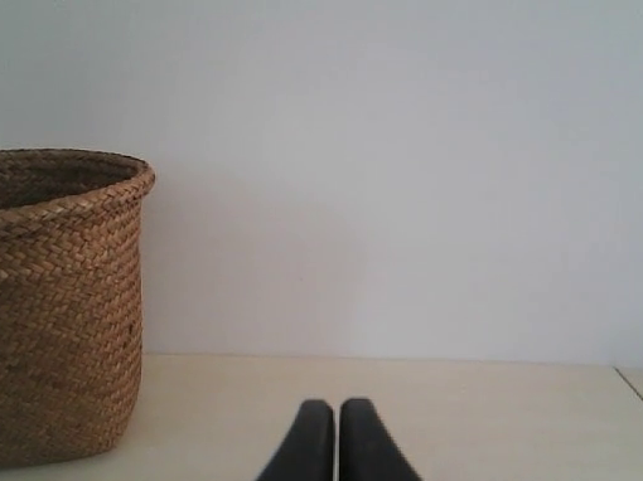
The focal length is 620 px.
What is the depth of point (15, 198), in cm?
63.8
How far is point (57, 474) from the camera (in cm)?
53.4
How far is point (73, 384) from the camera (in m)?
0.517
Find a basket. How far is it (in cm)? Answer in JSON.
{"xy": [42, 307], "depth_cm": 47.9}
